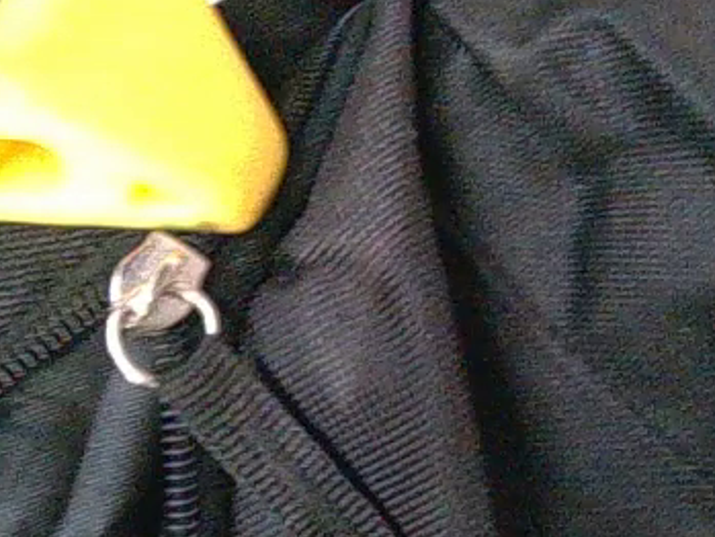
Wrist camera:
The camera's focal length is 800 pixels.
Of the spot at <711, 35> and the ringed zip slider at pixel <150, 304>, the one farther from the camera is the spot at <711, 35>.
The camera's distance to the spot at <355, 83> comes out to 11.7cm.
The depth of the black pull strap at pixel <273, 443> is 9.6cm.
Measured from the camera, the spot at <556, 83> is 12.0cm away.
